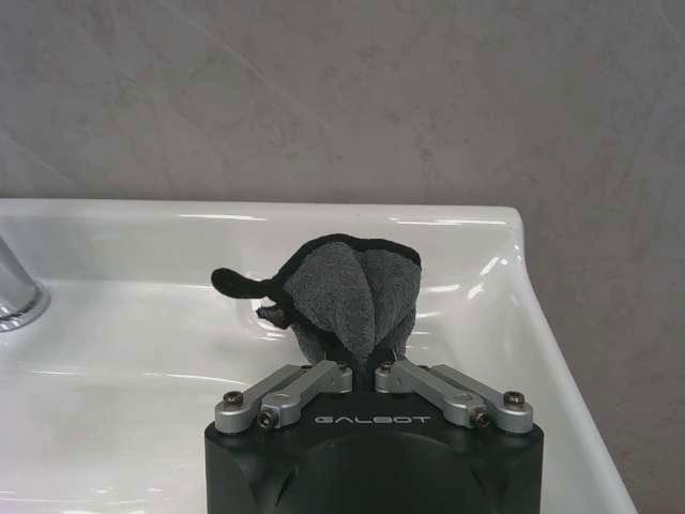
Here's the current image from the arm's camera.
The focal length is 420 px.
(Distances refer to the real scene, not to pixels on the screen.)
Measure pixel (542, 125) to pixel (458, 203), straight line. ~8.2cm
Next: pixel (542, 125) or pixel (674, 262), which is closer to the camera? pixel (542, 125)
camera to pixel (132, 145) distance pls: ~32.0cm
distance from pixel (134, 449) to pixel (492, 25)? ~35.8cm
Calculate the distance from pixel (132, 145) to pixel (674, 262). ~47.5cm
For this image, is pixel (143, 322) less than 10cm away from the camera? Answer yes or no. no
